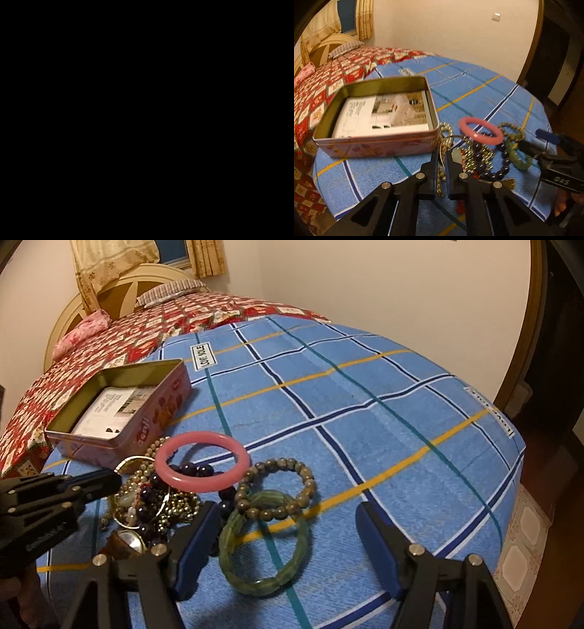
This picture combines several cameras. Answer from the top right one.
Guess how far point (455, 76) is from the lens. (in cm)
31 centimeters
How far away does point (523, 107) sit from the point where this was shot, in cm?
25 centimeters
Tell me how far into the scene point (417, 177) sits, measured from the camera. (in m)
0.08 meters
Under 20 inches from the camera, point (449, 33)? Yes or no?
No
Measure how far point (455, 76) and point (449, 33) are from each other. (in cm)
126 centimeters
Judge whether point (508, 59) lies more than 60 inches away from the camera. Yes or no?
No
